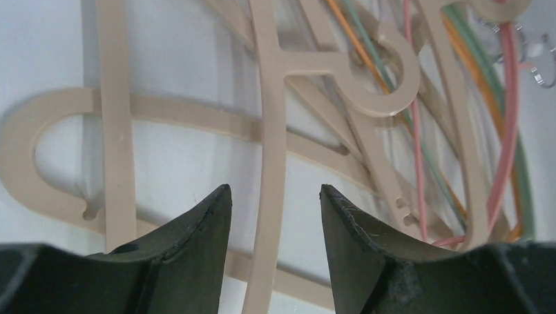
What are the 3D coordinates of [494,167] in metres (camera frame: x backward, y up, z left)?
(-0.303, -0.011, -0.224)

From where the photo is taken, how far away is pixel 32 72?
0.572ft

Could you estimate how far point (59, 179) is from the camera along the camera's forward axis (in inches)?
6.81

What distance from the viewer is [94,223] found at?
17.1 cm

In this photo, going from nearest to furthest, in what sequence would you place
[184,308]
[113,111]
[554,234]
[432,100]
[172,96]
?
[184,308] < [113,111] < [172,96] < [432,100] < [554,234]

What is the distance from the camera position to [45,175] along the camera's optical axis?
17.0 cm

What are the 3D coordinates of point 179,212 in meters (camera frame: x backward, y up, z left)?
(-0.195, -0.036, 0.065)

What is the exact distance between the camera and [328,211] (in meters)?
0.12

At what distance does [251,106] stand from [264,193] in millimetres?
67

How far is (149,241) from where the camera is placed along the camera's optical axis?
8.0 cm

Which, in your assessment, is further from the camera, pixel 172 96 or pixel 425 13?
pixel 425 13

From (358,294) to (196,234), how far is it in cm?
4.8

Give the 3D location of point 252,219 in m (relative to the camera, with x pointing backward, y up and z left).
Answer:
(-0.211, -0.044, 0.018)

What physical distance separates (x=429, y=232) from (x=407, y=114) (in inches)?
4.04

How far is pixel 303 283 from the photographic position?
0.22 meters

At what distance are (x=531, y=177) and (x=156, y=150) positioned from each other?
15.29 inches

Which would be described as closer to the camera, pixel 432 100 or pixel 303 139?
pixel 303 139

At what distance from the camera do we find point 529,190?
28.6cm

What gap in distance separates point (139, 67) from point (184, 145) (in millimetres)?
59

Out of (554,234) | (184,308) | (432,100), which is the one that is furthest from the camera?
(554,234)

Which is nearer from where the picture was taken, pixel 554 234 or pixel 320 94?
pixel 320 94

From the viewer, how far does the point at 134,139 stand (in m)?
0.19

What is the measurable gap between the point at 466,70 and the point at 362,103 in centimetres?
17.2
